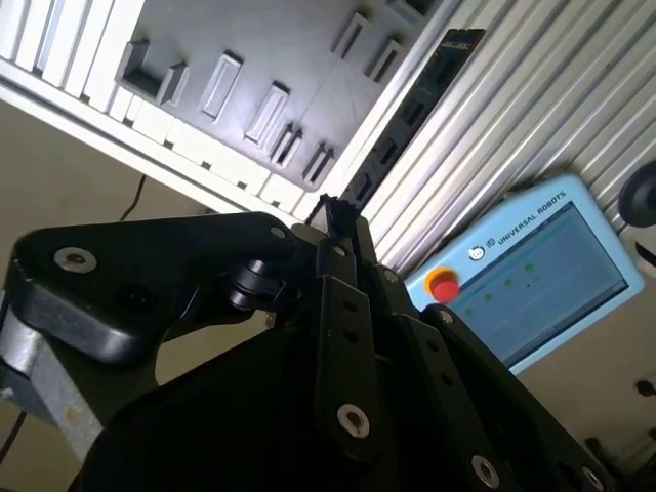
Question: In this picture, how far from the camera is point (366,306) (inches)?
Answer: ~3.8 in

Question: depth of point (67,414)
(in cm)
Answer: ~6.4 cm

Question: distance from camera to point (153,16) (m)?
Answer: ~0.330 m

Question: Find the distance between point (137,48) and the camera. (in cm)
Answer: ~31.9 cm

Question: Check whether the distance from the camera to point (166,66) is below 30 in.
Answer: yes

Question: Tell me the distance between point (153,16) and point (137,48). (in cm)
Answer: ~3.4 cm

